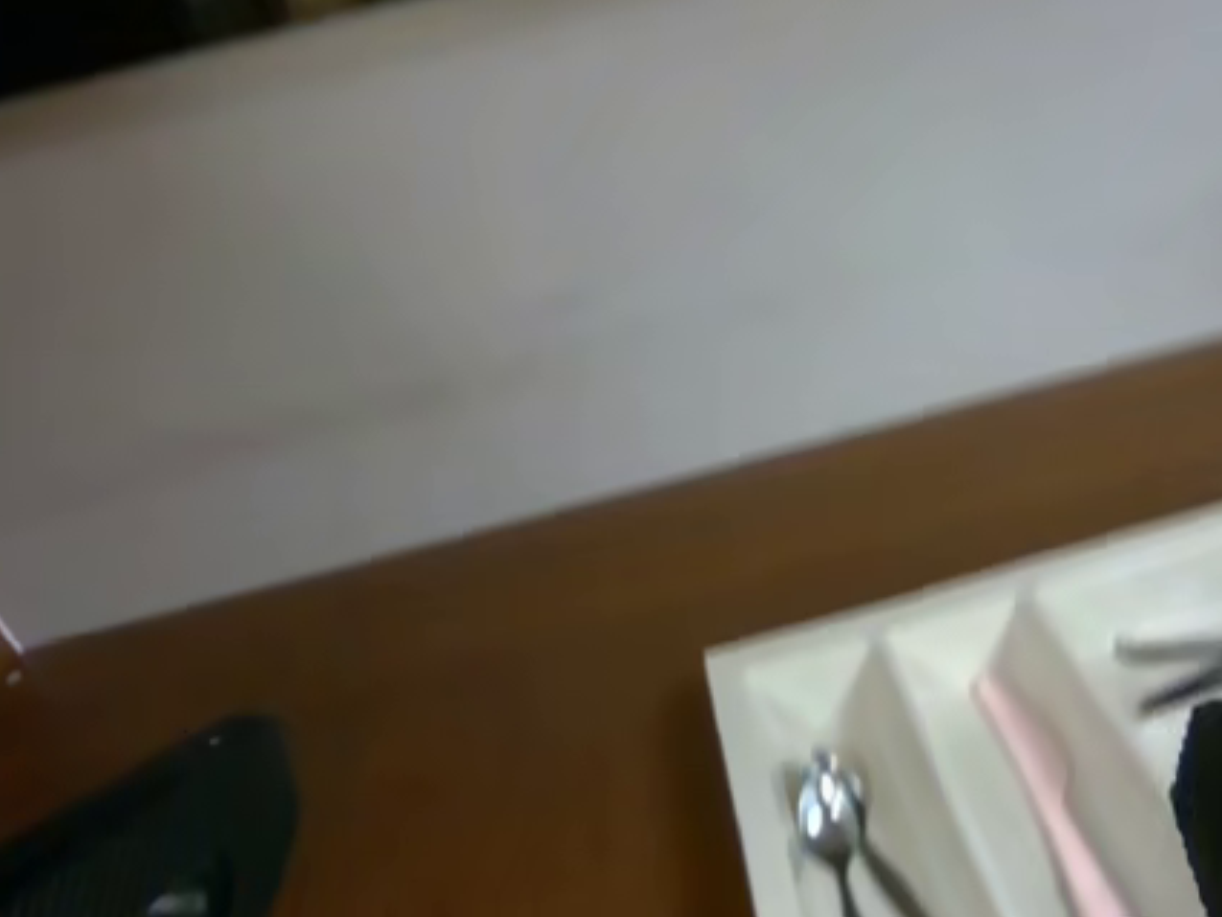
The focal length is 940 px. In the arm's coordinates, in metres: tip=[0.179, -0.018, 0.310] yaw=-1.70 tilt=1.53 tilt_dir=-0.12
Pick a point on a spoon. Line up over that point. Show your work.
Spoon: pixel (826, 797)
Spot straight below the gripper: below the image
Error right in the image ≈ -0.016 m
Error up in the image ≈ 0.235 m
Image right, in the arm's axes = (cos(yaw), sin(yaw)) = (cos(-1.70), sin(-1.70)) = (-0.129, -0.992)
Image up, in the arm's axes = (-sin(yaw), cos(yaw)) = (0.992, -0.129)
Move = error right * image right + error up * image up = -0.016 * (-0.129, -0.992) + 0.235 * (0.992, -0.129) = (0.235, -0.014) m
Goal = tip + move = (0.179, -0.018) + (0.235, -0.014) = (0.414, -0.032) m
Distance to move = sqrt(0.235^2 + (-0.014)^2) = 0.235 m
Already lined up (within 0.02 m)? 0.235 >= 0.02, so no
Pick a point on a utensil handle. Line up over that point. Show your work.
Utensil handle: pixel (889, 878)
Spot straight below the gripper: below the image
Error right in the image ≈ 0.007 m
Error up in the image ≈ 0.204 m
Image right, in the arm's axes = (cos(yaw), sin(yaw)) = (cos(-1.70), sin(-1.70)) = (-0.129, -0.992)
Image up, in the arm's axes = (-sin(yaw), cos(yaw)) = (0.992, -0.129)
Move = error right * image right + error up * image up = 0.007 * (-0.129, -0.992) + 0.204 * (0.992, -0.129) = (0.201, -0.033) m
Goal = tip + move = (0.179, -0.018) + (0.201, -0.033) = (0.380, -0.051) m
Distance to move = sqrt(0.201^2 + (-0.033)^2) = 0.204 m
Already lined up (within 0.02 m)? 0.204 >= 0.02, so no
